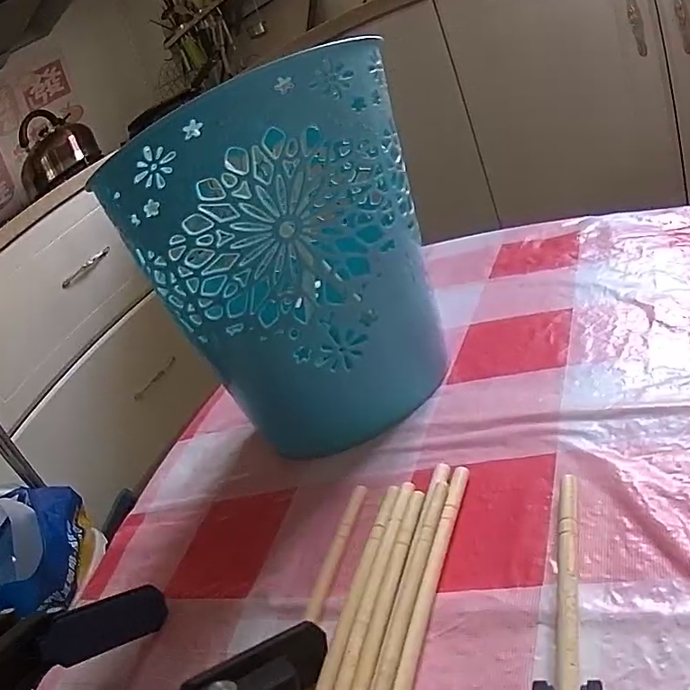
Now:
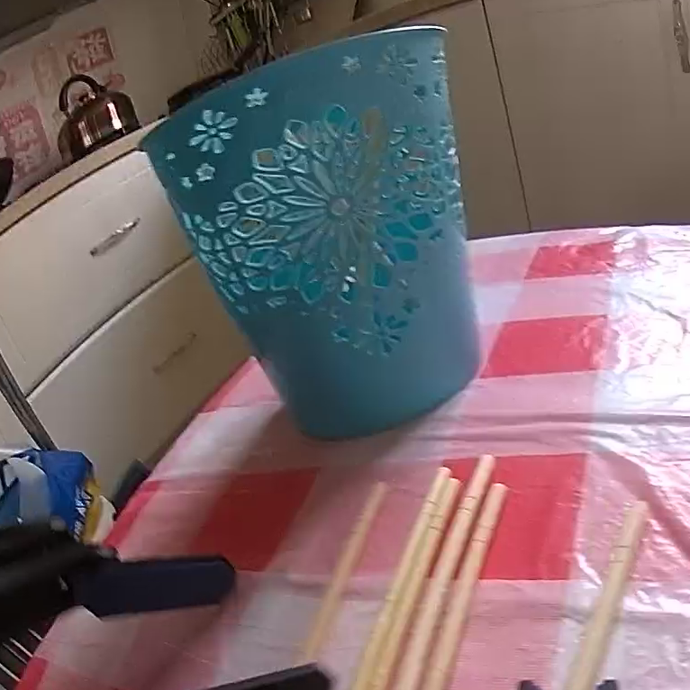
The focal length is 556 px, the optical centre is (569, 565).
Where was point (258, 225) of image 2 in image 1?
[209, 255]
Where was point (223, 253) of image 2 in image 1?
[178, 285]
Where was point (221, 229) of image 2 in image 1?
[173, 262]
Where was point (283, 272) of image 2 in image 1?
[237, 299]
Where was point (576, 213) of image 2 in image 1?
[543, 205]
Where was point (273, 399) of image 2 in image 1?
[245, 423]
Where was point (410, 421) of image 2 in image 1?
[380, 433]
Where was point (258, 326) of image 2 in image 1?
[219, 354]
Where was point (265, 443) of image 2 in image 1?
[240, 467]
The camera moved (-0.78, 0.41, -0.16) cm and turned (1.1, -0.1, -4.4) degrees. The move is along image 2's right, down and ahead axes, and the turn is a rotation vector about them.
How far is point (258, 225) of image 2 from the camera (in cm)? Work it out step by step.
Match in image 1: (209, 255)
Lens distortion: too large to triangulate
Depth ≈ 13.9 cm
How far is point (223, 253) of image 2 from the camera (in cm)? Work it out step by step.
Match in image 1: (178, 285)
Lens distortion: too large to triangulate
Depth ≈ 14.8 cm
